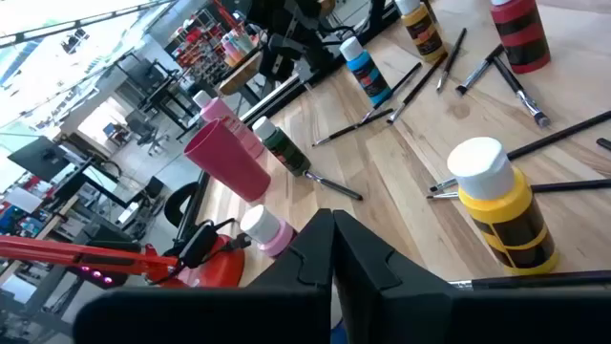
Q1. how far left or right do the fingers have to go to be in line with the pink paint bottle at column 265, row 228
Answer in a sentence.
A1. The side-to-side move that centers the gripper on the pink paint bottle at column 265, row 228 is 4.6 centimeters to the left.

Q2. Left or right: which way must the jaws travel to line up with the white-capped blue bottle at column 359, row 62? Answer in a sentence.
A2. Compared with the jaws, the white-capped blue bottle at column 359, row 62 is off to the right.

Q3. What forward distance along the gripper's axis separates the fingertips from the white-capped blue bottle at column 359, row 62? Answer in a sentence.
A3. Along where the gripper points, the separation between its tips and the white-capped blue bottle at column 359, row 62 is 36.4 centimeters.

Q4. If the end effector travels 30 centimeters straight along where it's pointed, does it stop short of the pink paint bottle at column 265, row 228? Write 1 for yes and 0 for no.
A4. 0

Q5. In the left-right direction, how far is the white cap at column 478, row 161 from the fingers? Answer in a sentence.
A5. The lateral offset of the white cap at column 478, row 161 from the gripper fingertips is 7.5 centimeters to the right.

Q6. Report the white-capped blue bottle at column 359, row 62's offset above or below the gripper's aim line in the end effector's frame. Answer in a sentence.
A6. In the gripper's own frame, the white-capped blue bottle at column 359, row 62's up/down displacement from the approach line is 5.5 centimeters up.

